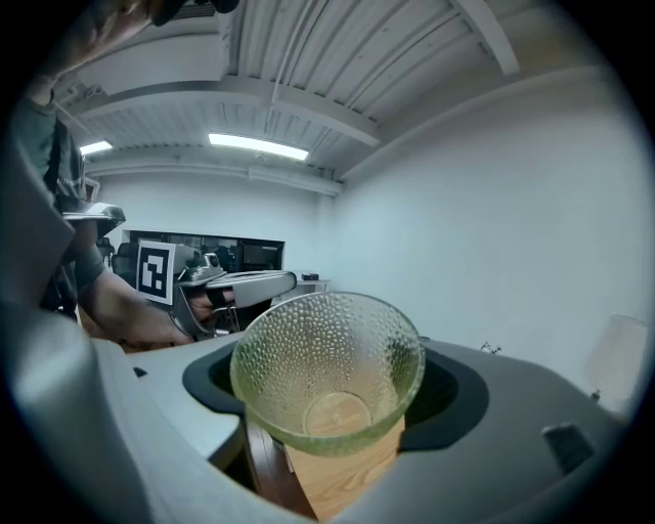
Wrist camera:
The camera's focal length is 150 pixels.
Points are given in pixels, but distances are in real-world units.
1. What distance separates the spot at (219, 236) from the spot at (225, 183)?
3.1 ft
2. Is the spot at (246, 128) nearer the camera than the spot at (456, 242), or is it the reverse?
the spot at (456, 242)
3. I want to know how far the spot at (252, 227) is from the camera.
8.2 ft
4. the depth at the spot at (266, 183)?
8.2 ft
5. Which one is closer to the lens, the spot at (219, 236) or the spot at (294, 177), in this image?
the spot at (294, 177)
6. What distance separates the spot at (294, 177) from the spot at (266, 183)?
2.5 ft
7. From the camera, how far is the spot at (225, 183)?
7.4 ft
